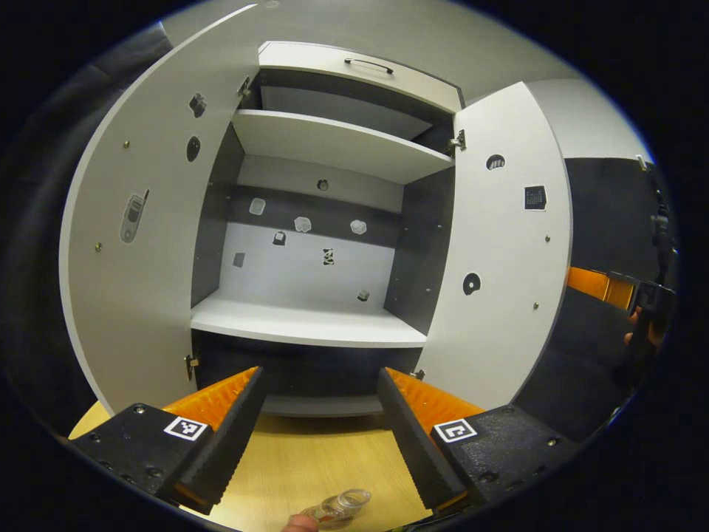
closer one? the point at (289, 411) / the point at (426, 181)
The point at (289, 411) is closer.
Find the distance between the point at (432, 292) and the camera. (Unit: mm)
Roughly 485 mm.
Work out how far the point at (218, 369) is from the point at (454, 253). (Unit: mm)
Close to 581 mm.
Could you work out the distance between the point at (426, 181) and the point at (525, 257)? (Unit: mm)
Somewhere around 392 mm.
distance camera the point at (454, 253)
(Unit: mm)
It's 428 mm away.
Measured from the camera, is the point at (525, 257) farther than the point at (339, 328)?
No
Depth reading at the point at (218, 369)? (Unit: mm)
About 426 mm from the camera.
